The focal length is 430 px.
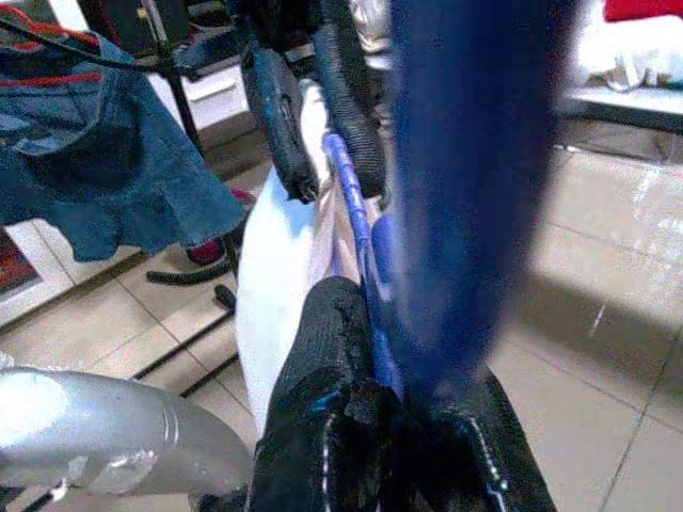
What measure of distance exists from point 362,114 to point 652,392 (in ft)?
3.575

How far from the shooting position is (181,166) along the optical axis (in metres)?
0.798

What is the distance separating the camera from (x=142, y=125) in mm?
742

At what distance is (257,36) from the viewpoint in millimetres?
155

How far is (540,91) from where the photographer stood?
2.47 inches

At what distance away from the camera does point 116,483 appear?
389 millimetres

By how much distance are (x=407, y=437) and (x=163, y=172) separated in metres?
0.826

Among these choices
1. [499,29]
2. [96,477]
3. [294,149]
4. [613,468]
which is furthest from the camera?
[613,468]

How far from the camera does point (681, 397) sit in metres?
0.915

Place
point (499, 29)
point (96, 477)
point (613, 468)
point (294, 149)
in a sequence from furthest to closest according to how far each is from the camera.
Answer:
point (613, 468)
point (96, 477)
point (294, 149)
point (499, 29)

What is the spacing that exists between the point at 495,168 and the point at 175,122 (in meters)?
0.789

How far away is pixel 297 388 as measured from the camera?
2.51 inches

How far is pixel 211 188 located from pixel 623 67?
689 mm

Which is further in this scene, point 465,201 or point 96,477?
point 96,477

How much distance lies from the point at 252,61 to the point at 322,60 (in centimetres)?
2.7

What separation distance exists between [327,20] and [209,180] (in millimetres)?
743

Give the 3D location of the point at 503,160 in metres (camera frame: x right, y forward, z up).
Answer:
(0.025, 0.066, 0.014)

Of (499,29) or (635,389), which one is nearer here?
(499,29)

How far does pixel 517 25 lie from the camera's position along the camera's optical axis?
60mm

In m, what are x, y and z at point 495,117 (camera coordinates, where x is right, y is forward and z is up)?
(0.023, 0.064, 0.020)

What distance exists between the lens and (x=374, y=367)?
0.226 ft

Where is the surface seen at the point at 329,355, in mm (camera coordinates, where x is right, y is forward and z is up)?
(-2, 66, -16)

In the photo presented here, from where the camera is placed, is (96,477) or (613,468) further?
(613,468)
